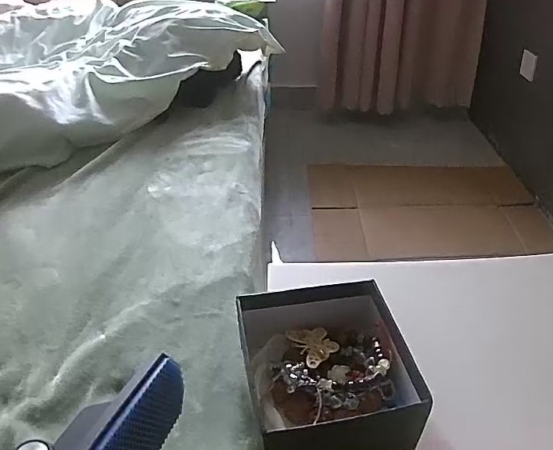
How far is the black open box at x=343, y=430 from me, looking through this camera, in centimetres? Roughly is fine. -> 26 cm.
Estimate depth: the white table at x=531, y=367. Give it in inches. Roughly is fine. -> 13 in.
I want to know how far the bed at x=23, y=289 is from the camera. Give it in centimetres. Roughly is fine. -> 43 cm.
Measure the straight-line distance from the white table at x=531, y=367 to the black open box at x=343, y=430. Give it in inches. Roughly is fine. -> 7 in.
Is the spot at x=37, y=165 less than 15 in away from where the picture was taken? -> Nope.
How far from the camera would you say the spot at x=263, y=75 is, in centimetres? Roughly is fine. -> 107 cm.
